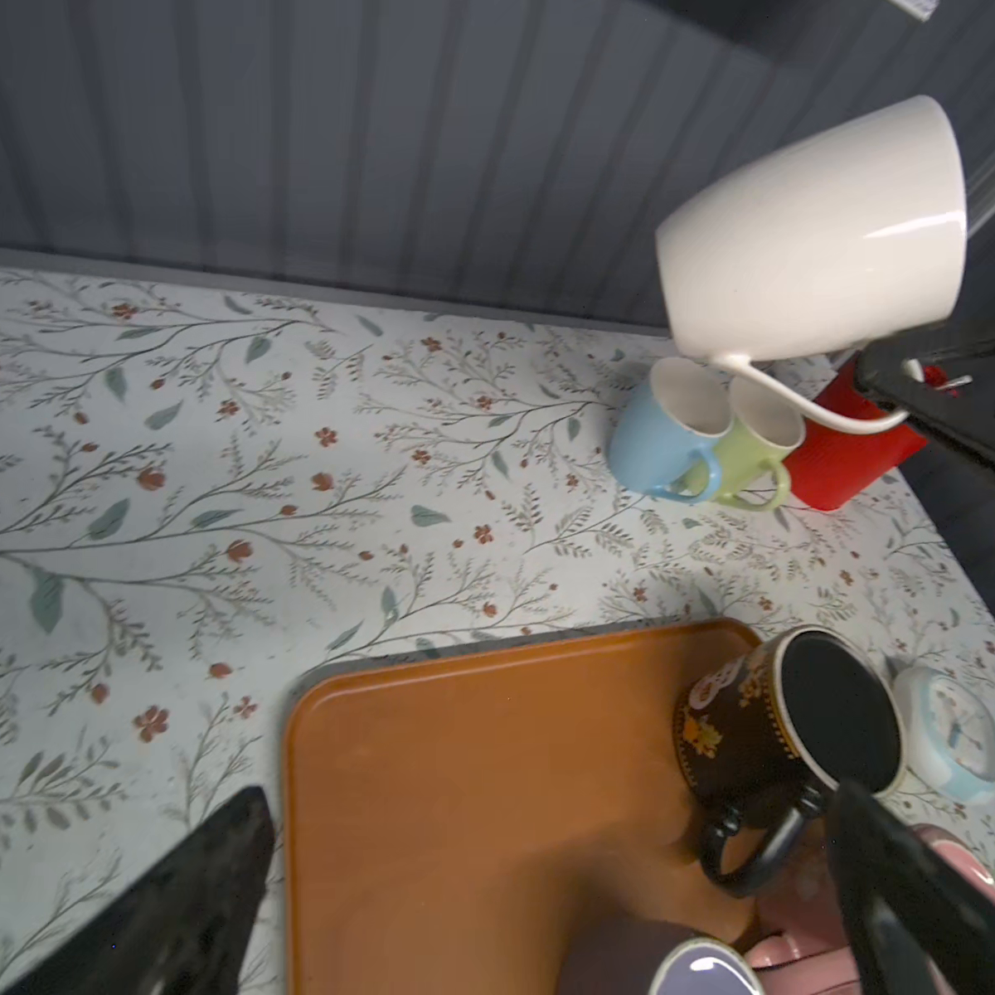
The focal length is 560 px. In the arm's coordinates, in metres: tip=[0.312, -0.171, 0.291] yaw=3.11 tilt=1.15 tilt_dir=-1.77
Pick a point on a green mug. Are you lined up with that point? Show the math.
Green mug: pixel (761, 449)
Where the gripper would land if it went straight down: (363, 914)
Error right in the picture: about 0.271 m
Error up in the picture: about 0.311 m
Picture right, in the arm's axes = (cos(yaw), sin(yaw)) = (cos(3.11), sin(3.11)) = (-1.000, 0.032)
Picture up, in the arm's axes = (-sin(yaw), cos(yaw)) = (-0.032, -1.000)
Move = error right * picture right + error up * picture up = 0.271 * (-1.000, 0.032) + 0.311 * (-0.032, -1.000) = (-0.281, -0.302) m
New position = tip + move = (0.312, -0.171) + (-0.281, -0.302) = (0.031, -0.473) m
Distance to move = sqrt((-0.281)^2 + (-0.302)^2) = 0.413 m
Lined up (within 0.02 m)? 0.413 >= 0.02, so no
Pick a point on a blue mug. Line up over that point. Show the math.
Blue mug: pixel (657, 441)
Where the gripper would land if it went straight down: (363, 914)
Error right in the picture: about 0.176 m
Error up in the picture: about 0.306 m
Picture right, in the arm's axes = (cos(yaw), sin(yaw)) = (cos(3.11), sin(3.11)) = (-1.000, 0.032)
Picture up, in the arm's axes = (-sin(yaw), cos(yaw)) = (-0.032, -1.000)
Move = error right * picture right + error up * picture up = 0.176 * (-1.000, 0.032) + 0.306 * (-0.032, -1.000) = (-0.186, -0.300) m
New position = tip + move = (0.312, -0.171) + (-0.186, -0.300) = (0.126, -0.471) m
Distance to move = sqrt((-0.186)^2 + (-0.300)^2) = 0.353 m
Lined up to begin with (within 0.02 m)? 0.353 >= 0.02, so no
